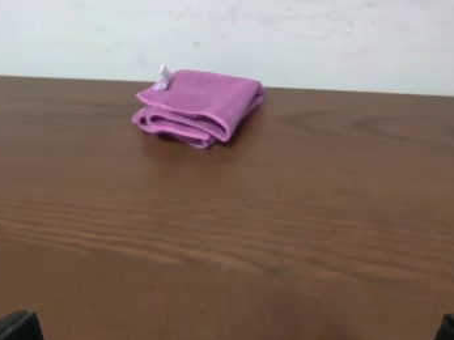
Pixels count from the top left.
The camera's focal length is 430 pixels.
**Question:** Would the purple cloth at pixel <195, 111> go between two walls 8 cm apart?
**Answer:** No

